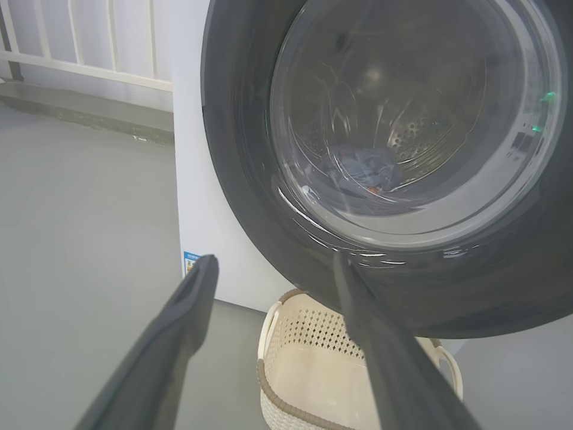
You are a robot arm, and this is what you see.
how far is the spot at (x=295, y=315) from the spot at (x=64, y=332) in real life
(Unit: m)
Answer: 0.444 m.
how far is the spot at (x=80, y=50) from the spot at (x=54, y=87) in real life
(Unit: m)
Answer: 0.328 m.
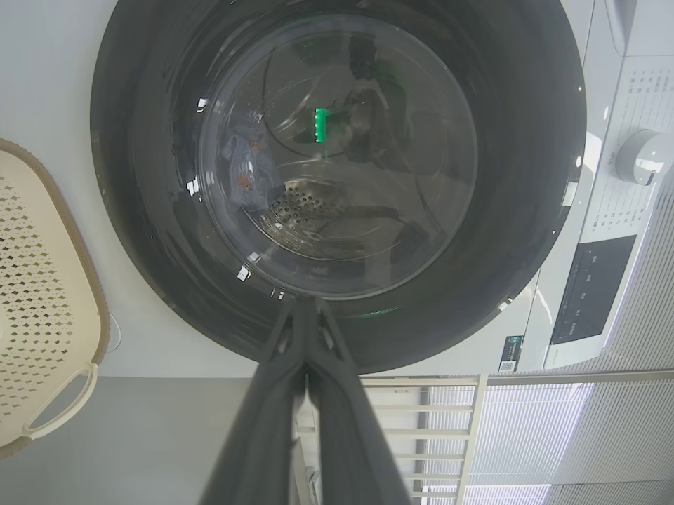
how far is the spot at (x=88, y=162) from the spot at (x=293, y=62) in real life
(Unit: m)
Answer: 0.261 m.
how far is the spot at (x=229, y=144) from the spot at (x=305, y=275) in real life
(Unit: m)
Answer: 0.180 m.
